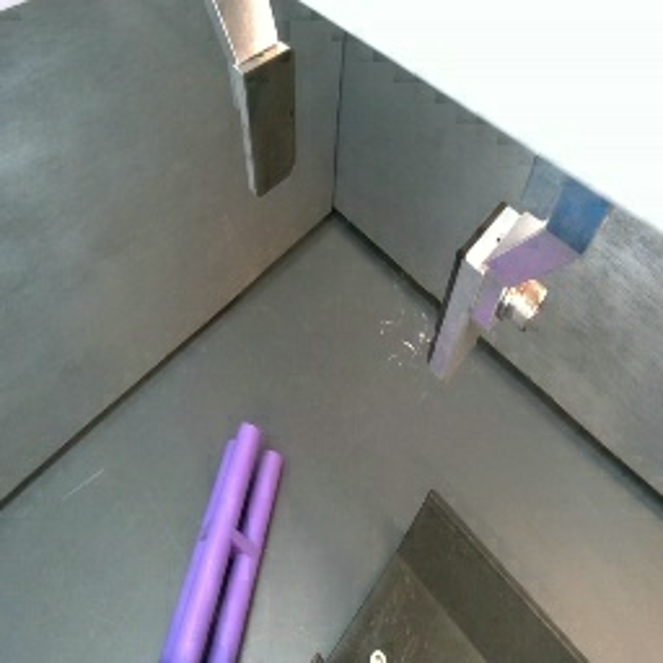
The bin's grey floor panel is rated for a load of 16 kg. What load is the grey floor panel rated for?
It's rated for 16 kg.
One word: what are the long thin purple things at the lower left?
Rods
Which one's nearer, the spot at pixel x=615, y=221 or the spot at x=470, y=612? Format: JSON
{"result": "spot at x=470, y=612"}
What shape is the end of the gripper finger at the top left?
It's a flat, roughly rectangular pad with an angled corner at the tip.
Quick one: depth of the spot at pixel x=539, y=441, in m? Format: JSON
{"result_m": 0.303}
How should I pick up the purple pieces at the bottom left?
Close the fingers across their narrow width, near the middle of the bundle, and lift slowly.
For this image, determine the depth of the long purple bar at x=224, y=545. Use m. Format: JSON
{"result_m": 0.235}
